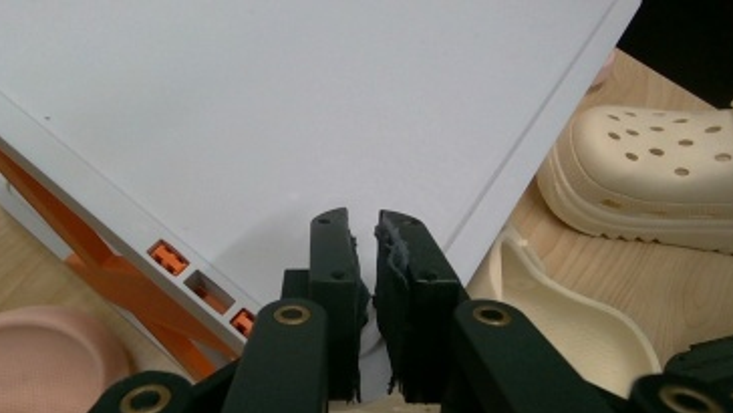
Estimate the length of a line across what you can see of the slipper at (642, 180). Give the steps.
Actual size ≈ 10.2 cm
Edge pixels: (642, 109), (642, 240)
Size in pixels = 240 - 109 = 131 px
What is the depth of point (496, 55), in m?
0.16
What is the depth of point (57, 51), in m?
0.12
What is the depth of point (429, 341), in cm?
7.9
